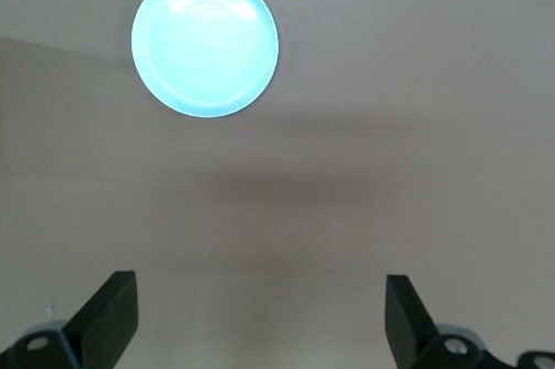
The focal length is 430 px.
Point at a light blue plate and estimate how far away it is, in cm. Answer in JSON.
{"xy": [204, 30], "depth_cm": 55.0}
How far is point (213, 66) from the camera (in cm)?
56.0
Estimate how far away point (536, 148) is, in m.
0.60
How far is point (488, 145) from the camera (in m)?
0.60
